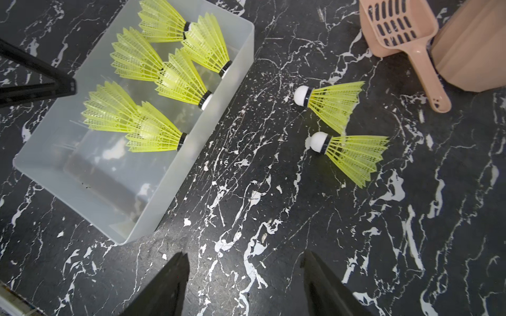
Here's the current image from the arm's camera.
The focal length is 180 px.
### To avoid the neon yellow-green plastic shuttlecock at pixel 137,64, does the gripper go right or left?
Right.

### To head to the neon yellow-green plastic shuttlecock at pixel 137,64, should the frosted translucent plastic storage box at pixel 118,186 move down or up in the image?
Up.

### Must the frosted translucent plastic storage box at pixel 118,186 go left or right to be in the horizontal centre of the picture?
Right.

